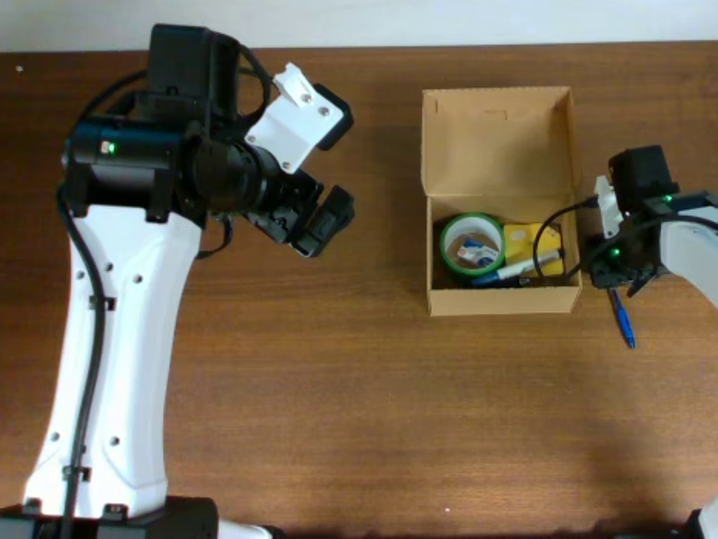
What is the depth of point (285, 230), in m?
0.60
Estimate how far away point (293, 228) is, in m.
0.60
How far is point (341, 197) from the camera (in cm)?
61.0
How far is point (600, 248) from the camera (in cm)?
85.4
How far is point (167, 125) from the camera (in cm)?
43.4
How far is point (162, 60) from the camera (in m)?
0.48
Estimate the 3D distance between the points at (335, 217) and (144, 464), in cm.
26.1
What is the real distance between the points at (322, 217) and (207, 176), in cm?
16.2
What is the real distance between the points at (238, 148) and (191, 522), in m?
0.28
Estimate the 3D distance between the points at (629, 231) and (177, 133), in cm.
44.2
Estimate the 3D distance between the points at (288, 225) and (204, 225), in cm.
13.0
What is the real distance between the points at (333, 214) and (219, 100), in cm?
14.1
